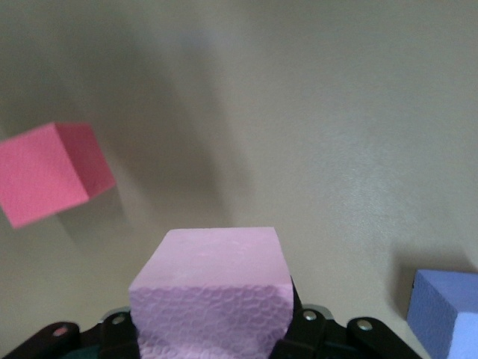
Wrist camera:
Moving forward 3 cm along where it's aimed, does the hand stay short of the purple block @ <442, 318>? Return a boolean.
True
To grab the purple block @ <442, 318>, do I steer left or right?
Right.
Tell me the distance from the viewpoint to the light pink block @ <211, 295>. Report lengths in cm.
10.8 cm.
